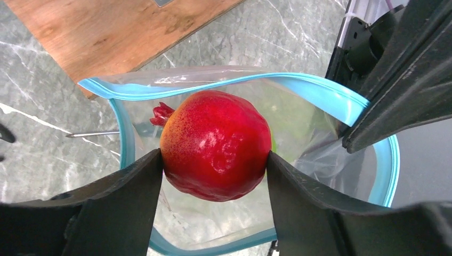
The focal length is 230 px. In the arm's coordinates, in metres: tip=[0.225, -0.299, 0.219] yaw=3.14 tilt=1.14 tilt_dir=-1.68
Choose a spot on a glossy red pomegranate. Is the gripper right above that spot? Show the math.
Glossy red pomegranate: at (216, 144)
Going straight down, the gripper lands at: (216, 156)
Error right in the picture ≈ -0.005 m
Error up in the picture ≈ 0.003 m
Picture right, in the arm's axes = (cos(yaw), sin(yaw)) = (cos(3.14), sin(3.14)) = (-1.000, 0.002)
Picture up, in the arm's axes = (-sin(yaw), cos(yaw)) = (-0.002, -1.000)
Move = error right · picture right + error up · picture up = -0.005 · (-1.000, 0.002) + 0.003 · (-0.002, -1.000) = (0.005, -0.003) m
New position = tip + move = (0.225, -0.299) + (0.005, -0.003) = (0.230, -0.302) m
Distance to move = √(0.005² + (-0.003)²) = 0.006 m
Lined up (within 0.02 m)? 0.006 < 0.02, so yes
